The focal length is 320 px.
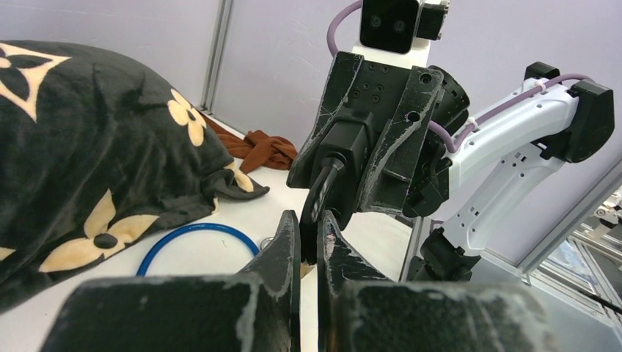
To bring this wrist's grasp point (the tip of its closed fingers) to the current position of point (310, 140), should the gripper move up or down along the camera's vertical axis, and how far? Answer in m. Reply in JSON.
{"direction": "up", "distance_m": 0.039}

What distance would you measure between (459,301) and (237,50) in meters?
0.982

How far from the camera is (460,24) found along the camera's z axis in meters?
0.682

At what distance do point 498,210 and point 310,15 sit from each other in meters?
0.629

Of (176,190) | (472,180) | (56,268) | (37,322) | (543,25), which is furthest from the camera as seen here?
(472,180)

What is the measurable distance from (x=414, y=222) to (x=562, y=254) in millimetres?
531

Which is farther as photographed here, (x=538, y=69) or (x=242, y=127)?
(x=242, y=127)

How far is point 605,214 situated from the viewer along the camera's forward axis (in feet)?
3.607

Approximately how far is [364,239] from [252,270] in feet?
2.094

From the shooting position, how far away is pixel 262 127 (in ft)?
3.168

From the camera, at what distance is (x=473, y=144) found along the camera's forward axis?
0.358 m

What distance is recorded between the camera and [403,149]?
0.195 metres

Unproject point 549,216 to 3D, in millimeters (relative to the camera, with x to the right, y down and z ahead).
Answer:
(559, 94, 751)

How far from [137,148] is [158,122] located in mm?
59

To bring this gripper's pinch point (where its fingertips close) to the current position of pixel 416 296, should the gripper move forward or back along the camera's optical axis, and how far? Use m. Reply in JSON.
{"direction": "back", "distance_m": 0.115}

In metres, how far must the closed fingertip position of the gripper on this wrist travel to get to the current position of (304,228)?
0.027

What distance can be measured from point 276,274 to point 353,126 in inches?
4.86

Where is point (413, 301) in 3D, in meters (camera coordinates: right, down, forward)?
(0.010, 0.013, 0.034)

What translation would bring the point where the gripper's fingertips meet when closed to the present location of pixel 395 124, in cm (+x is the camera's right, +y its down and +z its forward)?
(5.0, -5.1, 4.2)

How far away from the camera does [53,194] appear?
366mm

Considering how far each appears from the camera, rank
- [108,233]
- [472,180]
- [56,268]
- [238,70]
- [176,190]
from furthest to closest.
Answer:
[238,70]
[472,180]
[176,190]
[108,233]
[56,268]

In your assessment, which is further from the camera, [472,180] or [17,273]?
[472,180]

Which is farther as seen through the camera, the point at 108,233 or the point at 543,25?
the point at 543,25

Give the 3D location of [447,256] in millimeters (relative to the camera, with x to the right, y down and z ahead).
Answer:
(218, 131, 522)

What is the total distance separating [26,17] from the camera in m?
0.507

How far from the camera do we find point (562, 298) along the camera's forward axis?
77.0cm

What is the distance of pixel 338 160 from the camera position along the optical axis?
0.532ft
